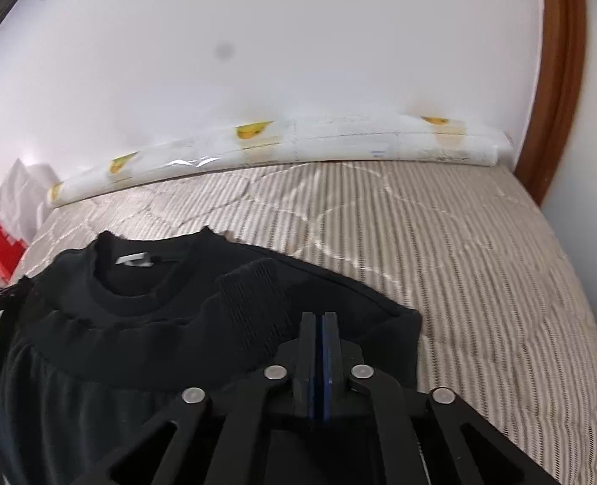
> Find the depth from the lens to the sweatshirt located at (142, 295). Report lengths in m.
0.199m
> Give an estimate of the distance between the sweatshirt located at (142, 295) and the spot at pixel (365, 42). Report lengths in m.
0.390m
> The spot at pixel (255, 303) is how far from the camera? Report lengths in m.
0.159m
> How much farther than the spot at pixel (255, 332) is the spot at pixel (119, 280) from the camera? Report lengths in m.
0.071m
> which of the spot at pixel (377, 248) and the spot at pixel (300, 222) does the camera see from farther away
the spot at pixel (300, 222)
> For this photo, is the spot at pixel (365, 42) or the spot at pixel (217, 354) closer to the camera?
the spot at pixel (217, 354)
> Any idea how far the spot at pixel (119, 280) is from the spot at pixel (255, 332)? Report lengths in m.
0.174m
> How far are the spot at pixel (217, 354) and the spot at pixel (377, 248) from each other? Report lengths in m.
0.153m
